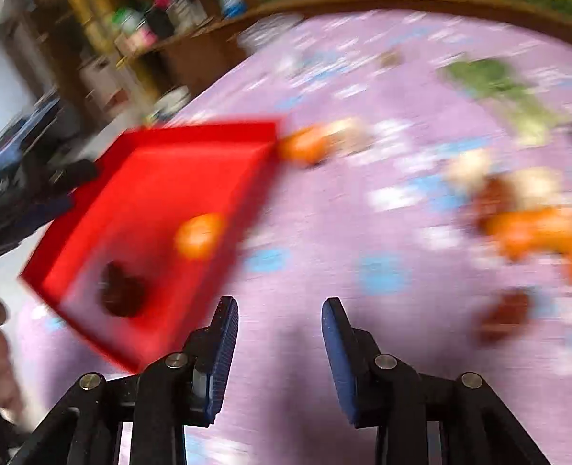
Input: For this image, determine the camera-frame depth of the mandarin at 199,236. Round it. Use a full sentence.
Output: Relative to the camera, the mandarin at 199,236 sits at a depth of 8 in.
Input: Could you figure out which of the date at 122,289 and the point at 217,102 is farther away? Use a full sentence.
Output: Of the two, the date at 122,289 and the point at 217,102, the farther is the point at 217,102.
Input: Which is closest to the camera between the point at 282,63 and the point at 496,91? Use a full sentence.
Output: Comparing how far the point at 282,63 and the point at 496,91 are from the camera, the nearer is the point at 496,91.
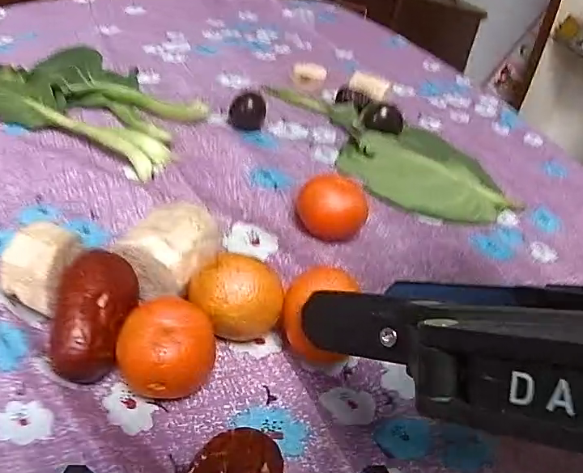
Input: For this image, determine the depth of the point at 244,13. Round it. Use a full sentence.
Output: Relative to the camera, the point at 244,13 sits at a depth of 23 in.
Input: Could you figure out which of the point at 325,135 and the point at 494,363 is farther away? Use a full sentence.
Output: Of the two, the point at 325,135 and the point at 494,363, the farther is the point at 325,135.
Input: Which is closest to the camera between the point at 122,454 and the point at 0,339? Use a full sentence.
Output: Comparing how far the point at 122,454 and the point at 0,339 are from the camera, the nearer is the point at 122,454.
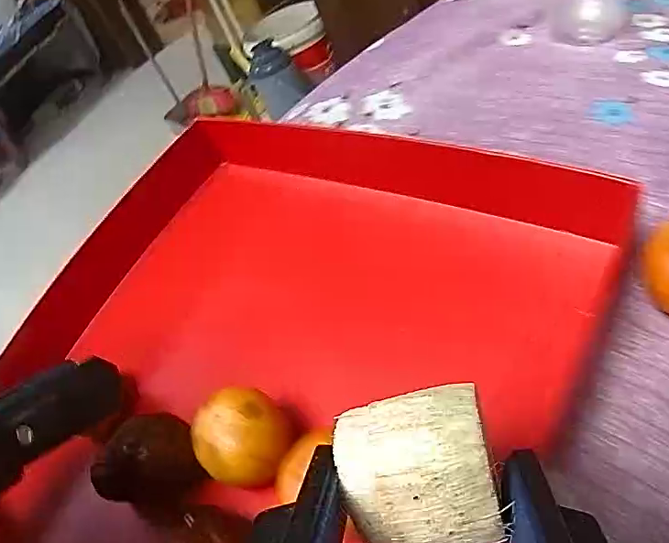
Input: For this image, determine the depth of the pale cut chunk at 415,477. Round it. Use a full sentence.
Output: Relative to the camera, the pale cut chunk at 415,477 sits at a depth of 4 in.
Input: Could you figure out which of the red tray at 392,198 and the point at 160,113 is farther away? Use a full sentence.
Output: Of the two, the red tray at 392,198 and the point at 160,113, the farther is the point at 160,113.
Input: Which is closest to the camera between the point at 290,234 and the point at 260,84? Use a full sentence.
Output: Comparing how far the point at 290,234 and the point at 260,84 are from the camera, the nearer is the point at 290,234.
